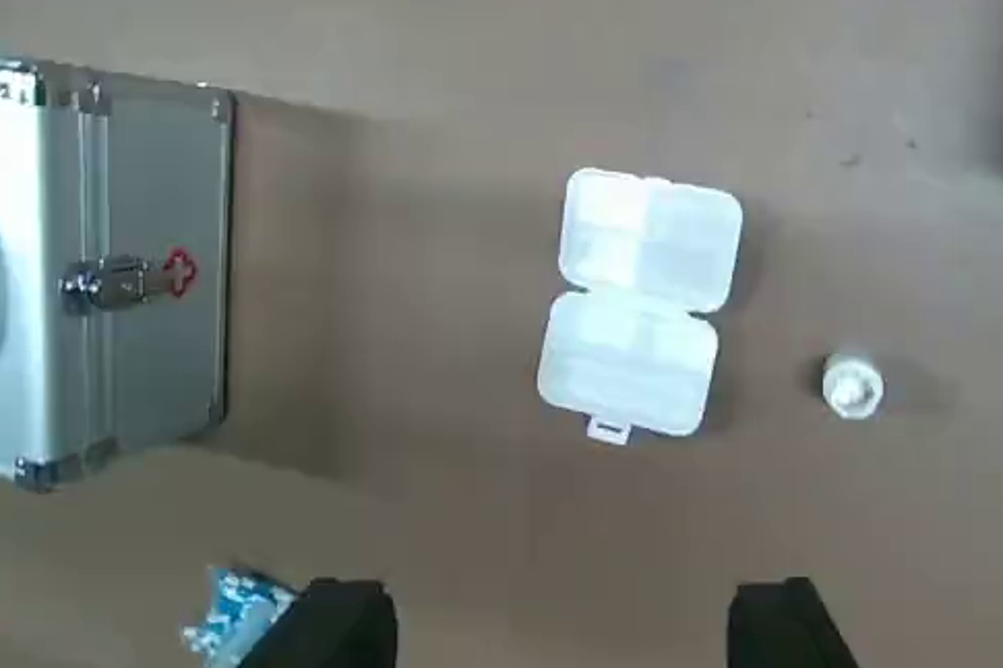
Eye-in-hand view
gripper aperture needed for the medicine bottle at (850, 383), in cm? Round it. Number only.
4

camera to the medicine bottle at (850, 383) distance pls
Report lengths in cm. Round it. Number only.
45

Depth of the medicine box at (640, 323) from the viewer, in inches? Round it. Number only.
20

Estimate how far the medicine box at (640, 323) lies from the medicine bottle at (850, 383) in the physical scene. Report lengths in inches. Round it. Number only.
5

